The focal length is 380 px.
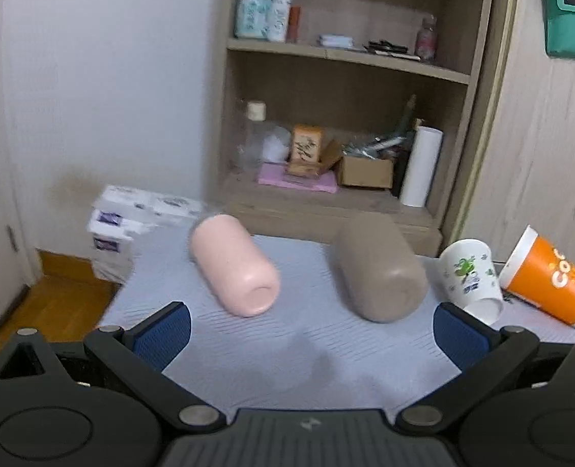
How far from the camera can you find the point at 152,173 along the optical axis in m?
1.13

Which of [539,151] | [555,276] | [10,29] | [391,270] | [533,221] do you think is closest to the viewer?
[391,270]

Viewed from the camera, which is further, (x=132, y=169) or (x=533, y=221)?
(x=132, y=169)

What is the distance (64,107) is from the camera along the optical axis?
1.03 metres

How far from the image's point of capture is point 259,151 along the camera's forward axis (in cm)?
87.8

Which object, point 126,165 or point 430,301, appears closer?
point 430,301

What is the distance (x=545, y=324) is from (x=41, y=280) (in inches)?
64.42

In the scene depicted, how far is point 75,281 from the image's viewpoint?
1352mm

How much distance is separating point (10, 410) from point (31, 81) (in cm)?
133.8

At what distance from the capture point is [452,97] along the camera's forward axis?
69.2cm

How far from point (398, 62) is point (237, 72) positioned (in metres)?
0.33

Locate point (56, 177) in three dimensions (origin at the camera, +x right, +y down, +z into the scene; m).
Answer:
(-0.815, -0.188, 1.149)

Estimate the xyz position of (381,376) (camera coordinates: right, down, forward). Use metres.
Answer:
(0.079, 0.123, 0.302)

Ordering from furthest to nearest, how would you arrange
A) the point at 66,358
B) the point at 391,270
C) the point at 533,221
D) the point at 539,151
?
1. the point at 533,221
2. the point at 539,151
3. the point at 391,270
4. the point at 66,358

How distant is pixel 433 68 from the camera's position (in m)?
0.61

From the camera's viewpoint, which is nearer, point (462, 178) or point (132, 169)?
point (462, 178)

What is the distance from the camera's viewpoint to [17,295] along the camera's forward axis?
1.20 meters

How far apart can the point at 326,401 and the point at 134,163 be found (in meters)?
1.05

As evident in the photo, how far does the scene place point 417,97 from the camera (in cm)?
88.0

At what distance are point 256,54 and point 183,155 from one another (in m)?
0.39

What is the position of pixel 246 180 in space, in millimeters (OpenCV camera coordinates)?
(-93, -117, 838)

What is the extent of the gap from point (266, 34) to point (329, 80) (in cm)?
30.5

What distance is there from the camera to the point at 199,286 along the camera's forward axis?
380mm
